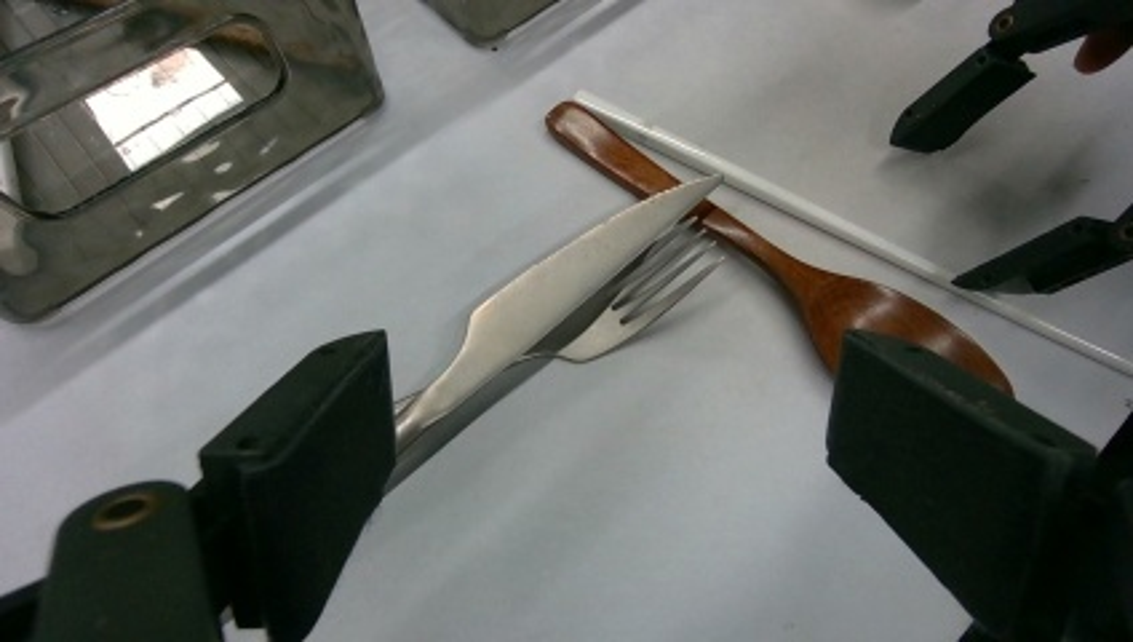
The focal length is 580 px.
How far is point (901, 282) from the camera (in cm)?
20.8
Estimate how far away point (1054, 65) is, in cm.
25.0
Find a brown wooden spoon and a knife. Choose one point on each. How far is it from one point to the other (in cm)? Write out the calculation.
Brown wooden spoon: pixel (843, 303), depth ≈ 19.0 cm
Knife: pixel (522, 314), depth ≈ 18.3 cm
Difference in the image plane ≈ 10.5 cm
Depth difference = 19.0 - 18.3 = 0.7 cm
Total distance = sqrt(difference in the image plane^2 + depth difference^2) = sqrt(10.5^2 + 0.7^2) = 10.5 cm
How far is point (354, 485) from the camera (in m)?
0.083
